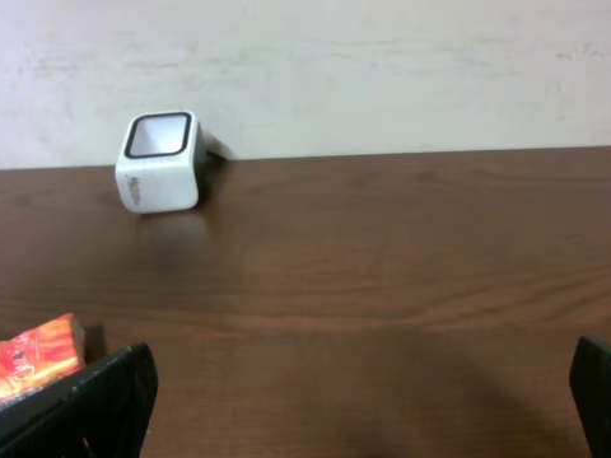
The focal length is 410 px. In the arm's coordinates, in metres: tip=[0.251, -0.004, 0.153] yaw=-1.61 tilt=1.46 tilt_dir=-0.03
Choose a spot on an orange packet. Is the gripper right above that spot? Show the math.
Orange packet: pixel (7, 369)
Going straight down, the gripper lands: below the picture
Offset right in the picture ≈ -0.240 m
Offset up in the picture ≈ 0.116 m
Picture right, in the arm's axes = (cos(yaw), sin(yaw)) = (cos(-1.61), sin(-1.61)) = (-0.039, -0.999)
Picture up, in the arm's axes = (-sin(yaw), cos(yaw)) = (0.999, -0.039)
Move = offset right × picture right + offset up × picture up = -0.240 × (-0.039, -0.999) + 0.116 × (0.999, -0.039) = (0.125, 0.235) m
Goal = tip + move = (0.251, -0.004) + (0.125, 0.235) = (0.376, 0.231) m
Distance to move = √(0.125² + 0.235²) = 0.266 m
Lined up (within 0.02 m)? 0.266 ≥ 0.02, so no
